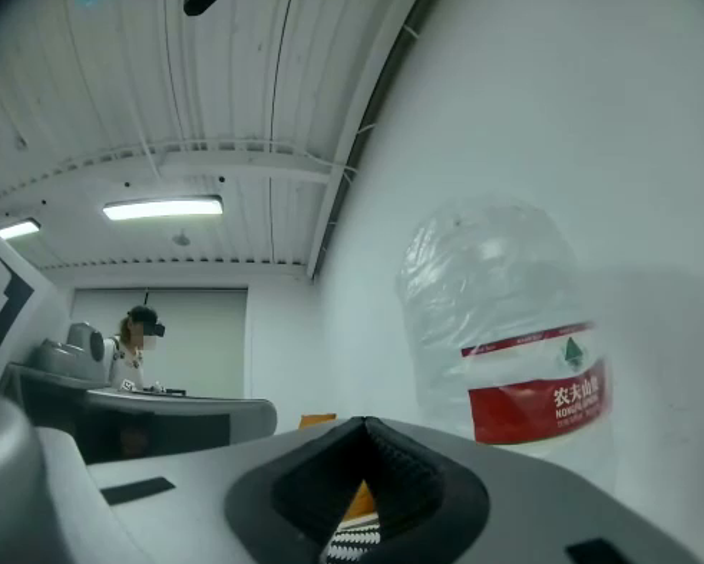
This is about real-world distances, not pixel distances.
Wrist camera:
the spot at [257, 335] distance from the spot at [496, 228] - 314.3 centimetres
distance camera to the spot at [257, 335] - 286.6 centimetres
distant one of the spot at [360, 332], the spot at [407, 286] - the spot at [360, 332]
